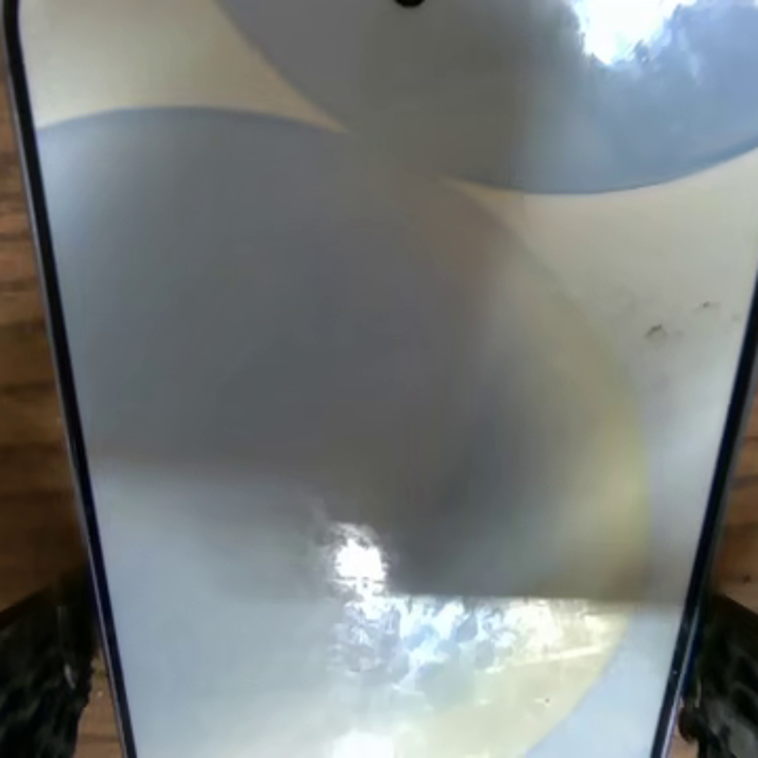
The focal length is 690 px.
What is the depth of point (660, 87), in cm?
6.3
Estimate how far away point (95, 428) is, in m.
0.077
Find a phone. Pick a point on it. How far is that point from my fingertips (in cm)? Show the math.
Where the fingertips would meet: at (384, 622), depth ≈ 9.5 cm
Phone: at (411, 213), depth ≈ 6.8 cm
Forward = object depth - fingertip depth = 6.8 - 9.5 = -2.7 cm
Right of the fingertips ≈ 0.3 cm
Down from the fingertips ≈ -5.0 cm
Total distance = sqrt(forward^2 + right^2 + down^2) = sqrt((-2.7)^2 + 0.3^2 + (-5.0)^2) = 5.7 cm
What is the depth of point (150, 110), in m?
0.065
